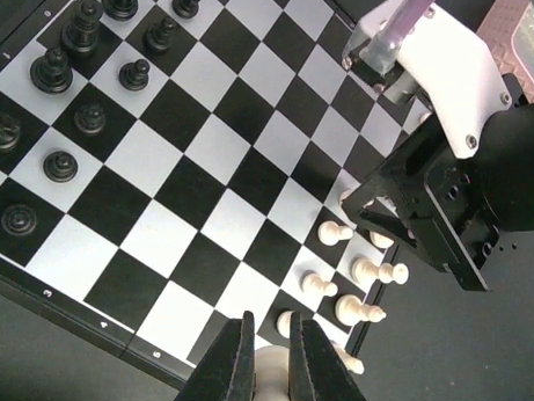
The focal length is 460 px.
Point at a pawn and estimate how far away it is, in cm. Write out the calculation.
Pixel: (331, 232)
Opposite edges: (318, 229), (346, 239)
Apparent span = √((346 − 318)² + (239 − 229)²) = 30 px
Actual span ≈ 2.0 cm
Distance = focal length × actual span ÷ apparent span = 460 × 2.0 ÷ 30 = 30.7 cm
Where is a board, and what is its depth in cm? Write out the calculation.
Pixel: (190, 212)
Opposite edges: (26, 20), (354, 353)
Apparent span = √((354 − 26)² + (353 − 20)²) = 467 px
Actual span ≈ 27.8 cm
Distance = focal length × actual span ÷ apparent span = 460 × 27.8 ÷ 467 = 27.4 cm
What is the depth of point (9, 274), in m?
0.212
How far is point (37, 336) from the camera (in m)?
0.227
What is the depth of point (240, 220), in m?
0.274
